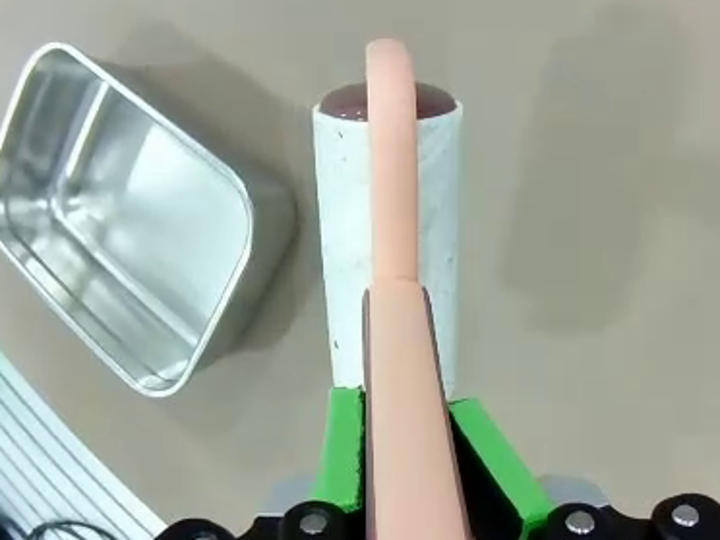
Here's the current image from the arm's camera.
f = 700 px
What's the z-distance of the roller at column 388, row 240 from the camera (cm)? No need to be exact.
17
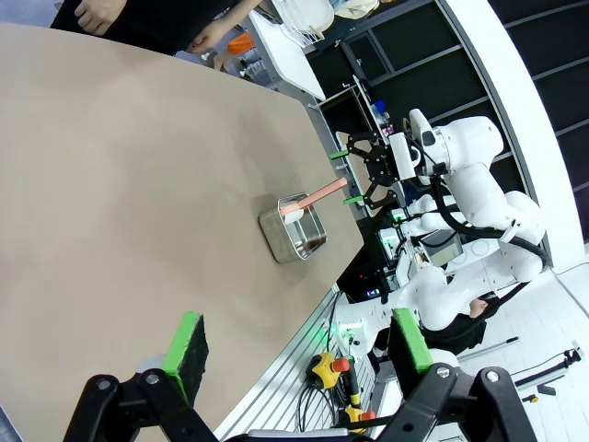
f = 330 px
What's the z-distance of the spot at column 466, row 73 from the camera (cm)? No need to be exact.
339
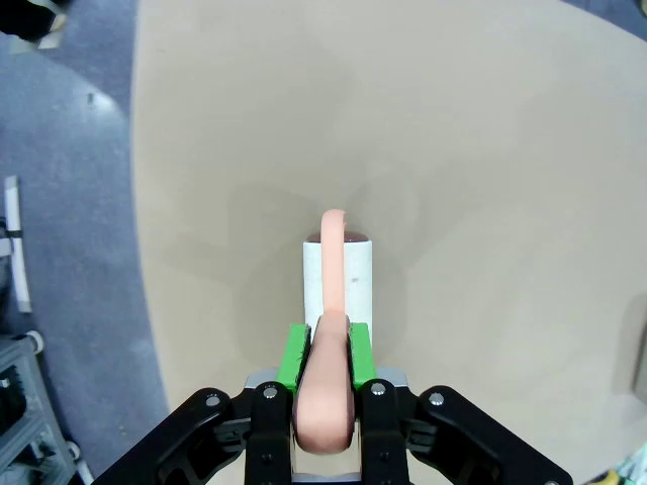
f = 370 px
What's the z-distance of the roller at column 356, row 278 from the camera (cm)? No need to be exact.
20
